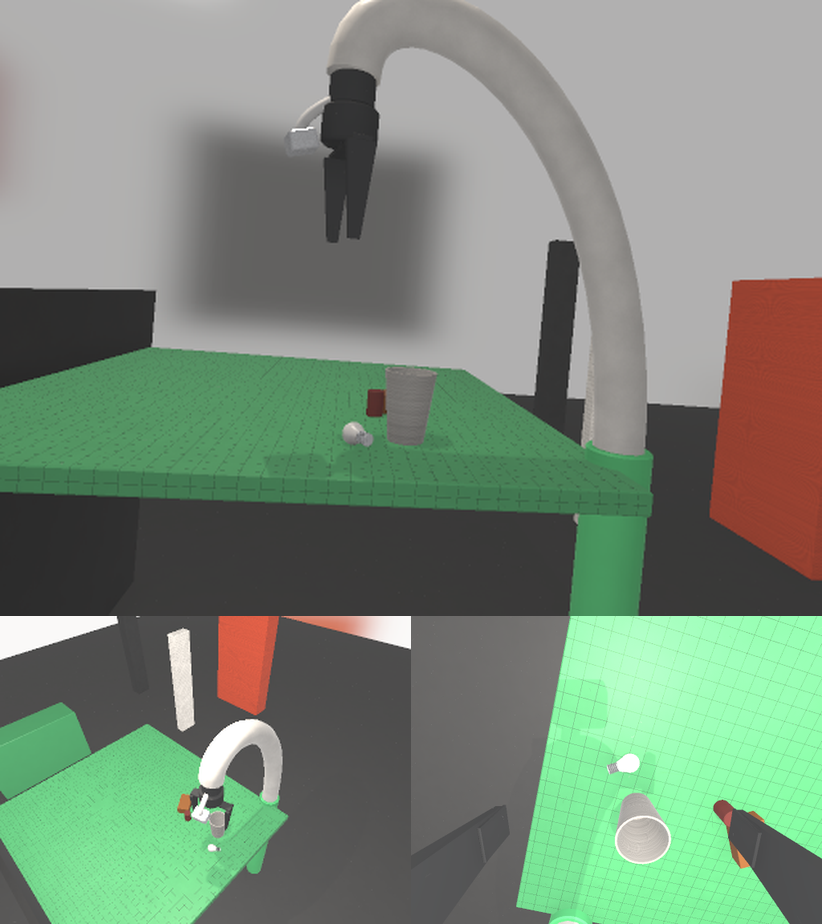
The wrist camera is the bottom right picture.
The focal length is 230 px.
Prompt: Depth of the bulb at <625, 765> from the viewer, in centimeters? Round it. Answer in a sentence.
Response: Along the camera's viewing axis, the bulb at <625, 765> is 36 cm out.

Prompt: The point at <475, 806> and the bulb at <625, 765>: distance, in centimeters? Round it. Answer in a sentence.
Response: The bulb at <625, 765> lies at a distance from the point at <475, 806> of about 109 cm.

Prompt: What's the z-distance of the cup at <641, 831> from the camera, in centimeters? Round it. Answer in a sentence.
Response: The cup at <641, 831> lies at roughly 38 cm from the camera.

Prompt: The point at <721, 724> is how far from the camera, in centimeters? Round it. Answer in a sentence.
Response: The camera is separated from the point at <721, 724> by 37 cm.

Prompt: Can you tell how far the point at <639, 754> is from the camera, in centimeters? Round it. Answer in a sentence.
Response: The camera's distance to the point at <639, 754> comes out to 38 cm.

